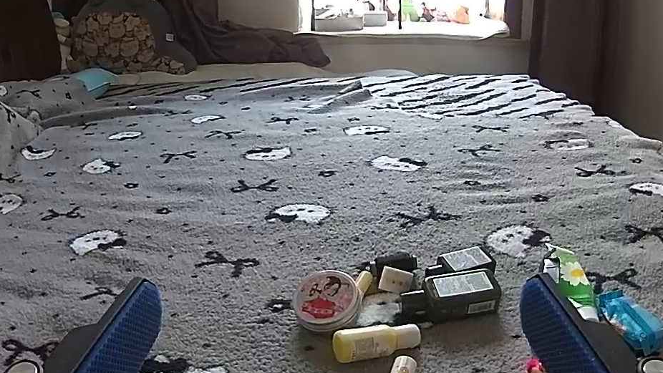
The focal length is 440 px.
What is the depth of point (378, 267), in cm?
47.5
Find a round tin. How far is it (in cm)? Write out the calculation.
Location: (328, 300)
Edges: (293, 301), (361, 301)
Apparent size = 361 − 293 = 68 px
Physical size ≈ 6.6 cm
Depth = focal length × physical size ÷ apparent size = 440 × 6.6 ÷ 68 = 42.7 cm
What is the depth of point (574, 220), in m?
0.574
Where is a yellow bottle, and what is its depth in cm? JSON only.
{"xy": [372, 342], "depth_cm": 36.2}
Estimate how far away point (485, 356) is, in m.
0.362
